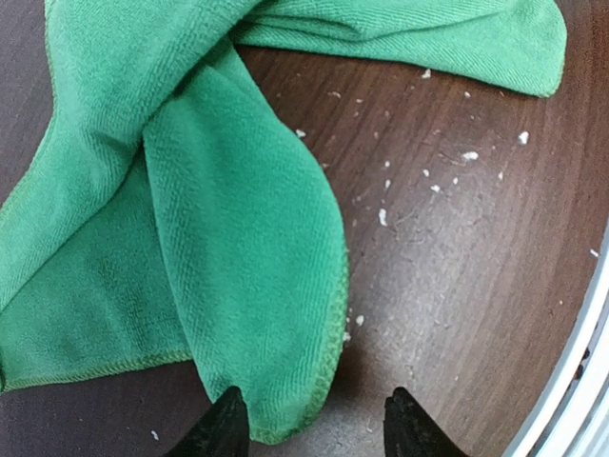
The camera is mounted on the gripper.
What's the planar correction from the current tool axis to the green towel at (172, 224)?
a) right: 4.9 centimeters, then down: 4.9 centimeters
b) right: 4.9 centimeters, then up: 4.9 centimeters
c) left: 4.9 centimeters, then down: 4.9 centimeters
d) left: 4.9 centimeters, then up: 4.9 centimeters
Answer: d) left: 4.9 centimeters, then up: 4.9 centimeters
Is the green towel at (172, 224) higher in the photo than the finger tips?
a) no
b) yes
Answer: b) yes
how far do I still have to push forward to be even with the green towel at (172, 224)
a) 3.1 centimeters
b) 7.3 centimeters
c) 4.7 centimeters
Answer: a) 3.1 centimeters
